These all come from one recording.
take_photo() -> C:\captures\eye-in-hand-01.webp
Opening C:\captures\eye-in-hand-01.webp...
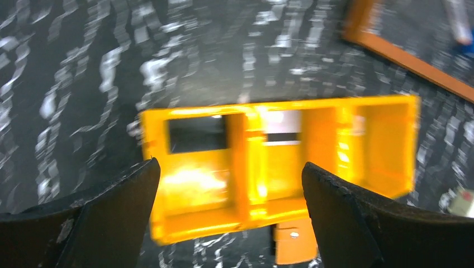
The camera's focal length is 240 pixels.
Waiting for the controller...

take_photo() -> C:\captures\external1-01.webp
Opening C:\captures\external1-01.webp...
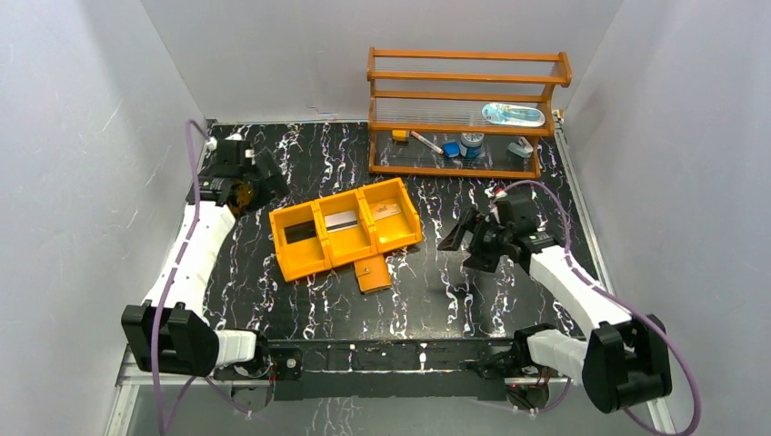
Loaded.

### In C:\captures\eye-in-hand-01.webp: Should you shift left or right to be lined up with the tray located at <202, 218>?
Left

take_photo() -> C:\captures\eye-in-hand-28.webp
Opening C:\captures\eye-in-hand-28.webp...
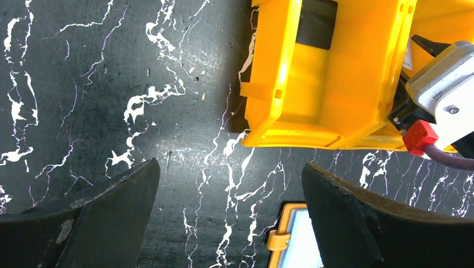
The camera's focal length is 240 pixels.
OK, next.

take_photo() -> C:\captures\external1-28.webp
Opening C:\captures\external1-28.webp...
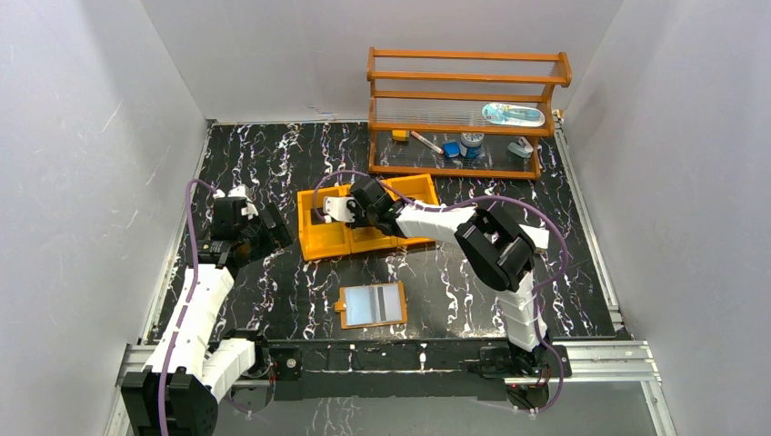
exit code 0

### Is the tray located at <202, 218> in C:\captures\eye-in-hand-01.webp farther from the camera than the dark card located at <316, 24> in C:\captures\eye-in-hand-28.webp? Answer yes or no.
Yes

